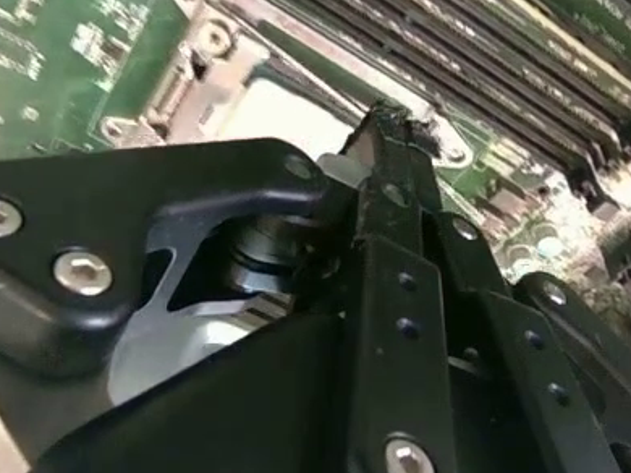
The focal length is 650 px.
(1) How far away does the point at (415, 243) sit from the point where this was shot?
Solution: Depth: 10.8 cm.
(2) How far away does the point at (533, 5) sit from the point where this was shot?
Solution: Depth: 16.3 cm.
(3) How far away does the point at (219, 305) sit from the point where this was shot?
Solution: Depth: 10.6 cm.
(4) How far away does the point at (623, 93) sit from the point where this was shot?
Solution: Depth: 17.7 cm.
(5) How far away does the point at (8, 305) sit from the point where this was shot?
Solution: Depth: 6.8 cm.
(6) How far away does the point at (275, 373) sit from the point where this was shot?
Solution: Depth: 7.6 cm.
